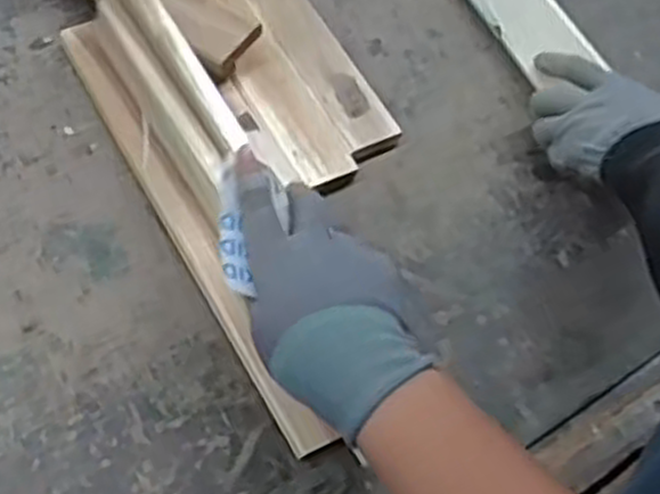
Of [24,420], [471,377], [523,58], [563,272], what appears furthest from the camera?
[523,58]

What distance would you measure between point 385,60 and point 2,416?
1.390 ft

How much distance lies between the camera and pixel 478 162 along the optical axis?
717mm

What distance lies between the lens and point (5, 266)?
57.5 centimetres

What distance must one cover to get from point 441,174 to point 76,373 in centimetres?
31.5

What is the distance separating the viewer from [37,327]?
561 millimetres

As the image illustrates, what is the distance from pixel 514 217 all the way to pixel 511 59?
0.155 meters

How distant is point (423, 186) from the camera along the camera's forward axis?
686 mm

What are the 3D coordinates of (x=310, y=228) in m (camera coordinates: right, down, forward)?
(-0.013, -0.011, 0.534)

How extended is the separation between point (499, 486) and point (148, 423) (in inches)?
8.77

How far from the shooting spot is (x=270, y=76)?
0.679 metres

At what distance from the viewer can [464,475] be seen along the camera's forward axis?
0.431m

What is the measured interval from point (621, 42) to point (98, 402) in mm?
566

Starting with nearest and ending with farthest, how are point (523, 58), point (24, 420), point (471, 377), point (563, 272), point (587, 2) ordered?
point (24, 420) < point (471, 377) < point (563, 272) < point (523, 58) < point (587, 2)

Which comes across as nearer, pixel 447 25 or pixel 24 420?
pixel 24 420

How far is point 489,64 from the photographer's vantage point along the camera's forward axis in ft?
2.535

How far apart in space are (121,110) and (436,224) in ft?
0.809

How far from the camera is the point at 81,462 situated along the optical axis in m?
0.529

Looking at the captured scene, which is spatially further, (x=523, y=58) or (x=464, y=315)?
(x=523, y=58)

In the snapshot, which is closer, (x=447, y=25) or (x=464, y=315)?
(x=464, y=315)

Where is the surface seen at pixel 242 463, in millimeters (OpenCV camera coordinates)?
(-55, 133, 552)

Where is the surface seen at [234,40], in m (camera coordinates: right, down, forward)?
(-0.071, -0.154, 0.645)

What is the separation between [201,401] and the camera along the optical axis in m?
0.566
